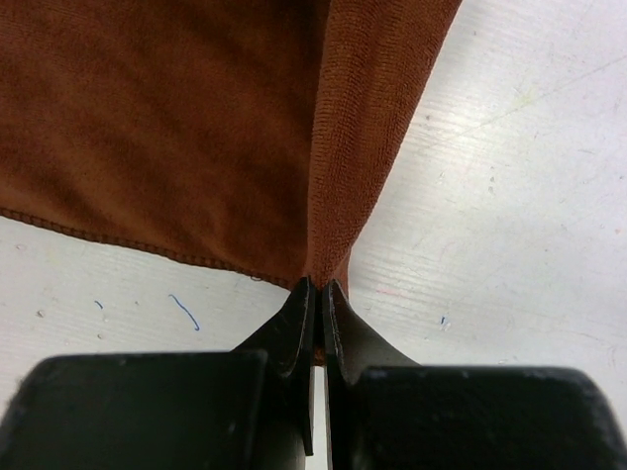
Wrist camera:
Question: If you measured straight from the point at <527, 266> to the point at <257, 102> with a ruler, what would you get in inches? No need to be exact. Return JSON.
Answer: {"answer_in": 6}

Question: What's the straight distance from the point at <202, 107> over to the point at <569, 90> in inches? No need to be exact. Return JSON.
Answer: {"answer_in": 7}

Question: Report the depth value at the point at <202, 107>. Give it in inches. No need to be exact. Return JSON.
Answer: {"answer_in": 7}

